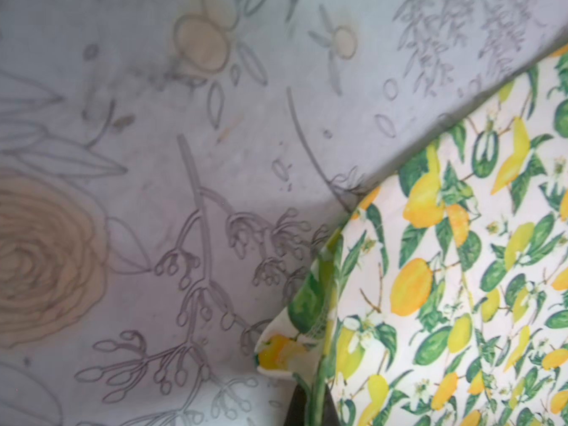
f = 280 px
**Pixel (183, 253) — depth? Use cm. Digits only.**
8.2

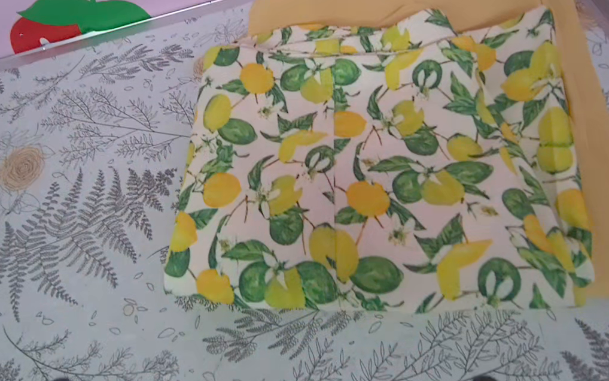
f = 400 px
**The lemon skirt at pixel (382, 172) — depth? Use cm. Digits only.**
23.9

